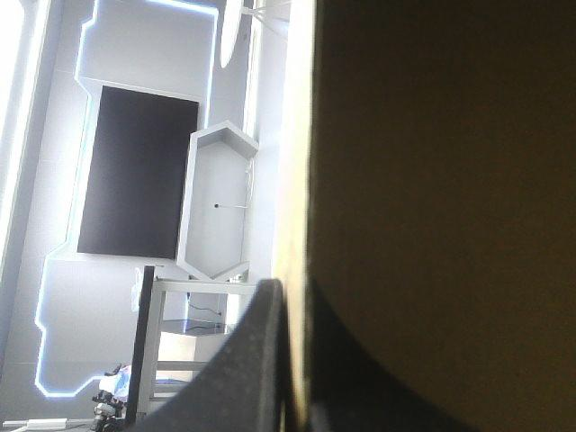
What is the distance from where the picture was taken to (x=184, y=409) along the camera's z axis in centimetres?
6.4

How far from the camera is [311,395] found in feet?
0.225

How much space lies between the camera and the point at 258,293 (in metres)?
0.106

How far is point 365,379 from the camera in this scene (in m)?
0.072

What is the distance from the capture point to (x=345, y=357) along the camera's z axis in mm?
79

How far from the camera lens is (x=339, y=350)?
8.1 cm

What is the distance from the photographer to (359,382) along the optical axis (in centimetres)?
7.1

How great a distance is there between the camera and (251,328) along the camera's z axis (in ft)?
0.294

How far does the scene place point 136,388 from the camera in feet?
8.848
